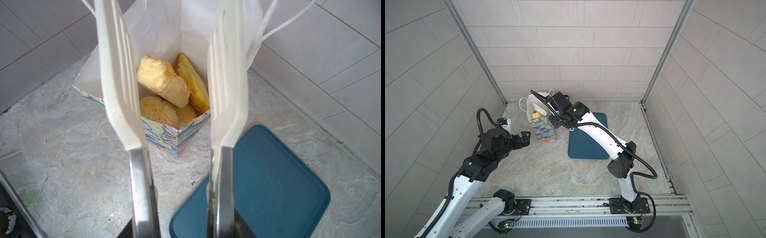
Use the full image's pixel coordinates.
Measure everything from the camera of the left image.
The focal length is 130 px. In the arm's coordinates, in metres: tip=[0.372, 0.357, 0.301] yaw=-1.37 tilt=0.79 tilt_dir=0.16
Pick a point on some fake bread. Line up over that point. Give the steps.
Fake bread: at (163, 82)
Spot straight below the gripper: (177, 184)
Offset right in the image: about -0.026 m
Offset up in the image: about 0.147 m
Image right, in the arm's axes = (cos(yaw), sin(yaw)) = (cos(-1.37), sin(-1.37)) = (0.199, -0.980)
Image up, in the arm's axes = (-sin(yaw), cos(yaw)) = (0.980, 0.199)
Move = offset right * image right + offset up * image up = -0.026 * (0.199, -0.980) + 0.147 * (0.980, 0.199) = (0.139, 0.055) m
Target = tip + move = (0.372, 0.357) + (0.139, 0.055) = (0.511, 0.412) m
Distance to move = sqrt(0.139^2 + 0.055^2) = 0.149 m
Lined up to begin with (within 0.02 m)? 0.149 >= 0.02, so no
